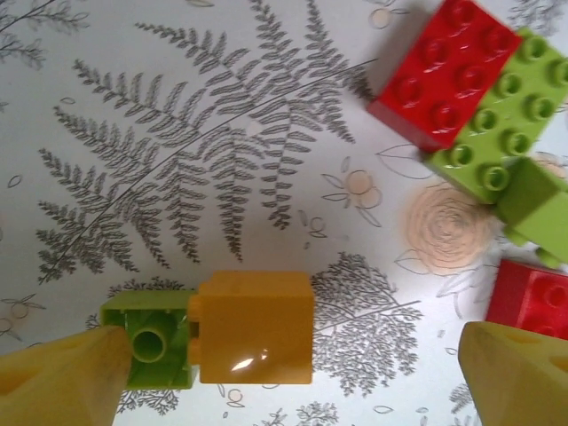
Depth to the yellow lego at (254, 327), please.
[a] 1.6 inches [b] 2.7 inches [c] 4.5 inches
c
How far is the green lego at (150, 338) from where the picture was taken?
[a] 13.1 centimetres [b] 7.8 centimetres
a
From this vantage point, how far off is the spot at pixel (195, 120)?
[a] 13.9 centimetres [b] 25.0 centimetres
a
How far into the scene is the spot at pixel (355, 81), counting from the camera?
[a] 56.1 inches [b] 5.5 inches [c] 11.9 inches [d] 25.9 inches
b
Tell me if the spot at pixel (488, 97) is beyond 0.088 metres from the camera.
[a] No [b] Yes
b
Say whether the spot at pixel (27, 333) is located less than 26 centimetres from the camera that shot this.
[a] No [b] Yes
b
